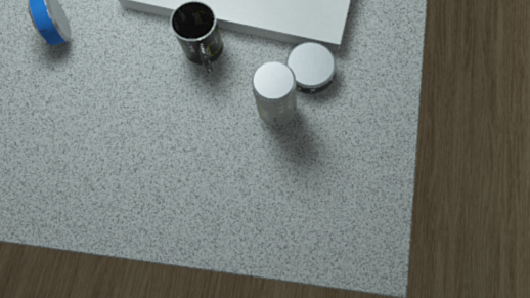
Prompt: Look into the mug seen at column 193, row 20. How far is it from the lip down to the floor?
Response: 89 mm

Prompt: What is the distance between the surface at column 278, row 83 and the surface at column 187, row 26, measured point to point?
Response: 237 mm

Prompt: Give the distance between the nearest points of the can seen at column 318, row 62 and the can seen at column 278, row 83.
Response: 12 mm

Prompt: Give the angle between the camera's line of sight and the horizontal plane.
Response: 74°

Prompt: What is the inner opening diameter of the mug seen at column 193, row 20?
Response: 68 mm

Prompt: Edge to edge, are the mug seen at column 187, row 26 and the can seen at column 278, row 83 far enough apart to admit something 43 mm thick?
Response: yep

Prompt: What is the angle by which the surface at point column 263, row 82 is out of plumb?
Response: 90°

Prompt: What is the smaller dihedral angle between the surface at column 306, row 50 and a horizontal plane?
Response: 0°

